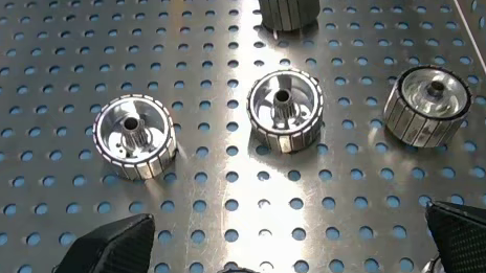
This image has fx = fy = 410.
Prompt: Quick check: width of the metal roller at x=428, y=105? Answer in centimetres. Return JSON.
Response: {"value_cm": 3.5}

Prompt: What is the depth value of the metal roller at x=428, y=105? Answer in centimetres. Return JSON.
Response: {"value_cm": 19.4}

